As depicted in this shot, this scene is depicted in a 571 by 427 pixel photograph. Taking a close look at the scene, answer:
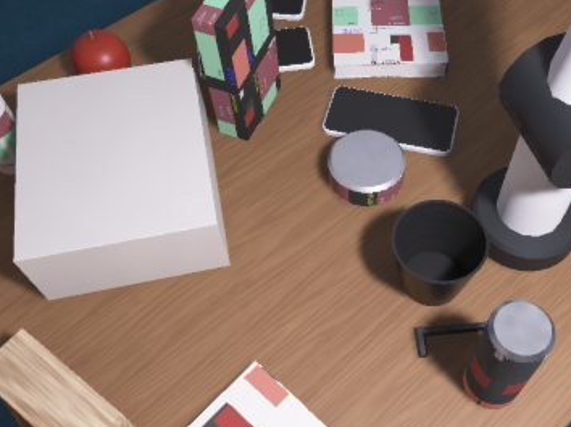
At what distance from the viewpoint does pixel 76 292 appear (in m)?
0.69

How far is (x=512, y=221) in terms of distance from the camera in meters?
0.64

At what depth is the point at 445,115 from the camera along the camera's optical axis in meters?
0.78

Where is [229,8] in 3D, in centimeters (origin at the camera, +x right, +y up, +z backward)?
(-5.2, 19.6, -65.9)

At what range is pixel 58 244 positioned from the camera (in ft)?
2.06

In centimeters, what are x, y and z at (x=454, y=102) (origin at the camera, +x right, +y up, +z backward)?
(20.4, 13.5, -79.5)

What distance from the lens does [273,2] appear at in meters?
0.90

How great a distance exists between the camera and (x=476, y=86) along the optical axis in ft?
2.65

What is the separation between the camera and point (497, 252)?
654 mm

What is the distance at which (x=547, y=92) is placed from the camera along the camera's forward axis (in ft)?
1.69

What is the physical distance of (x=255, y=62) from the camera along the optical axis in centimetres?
73.2

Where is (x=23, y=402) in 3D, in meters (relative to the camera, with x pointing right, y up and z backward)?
(-0.220, -0.160, -0.581)
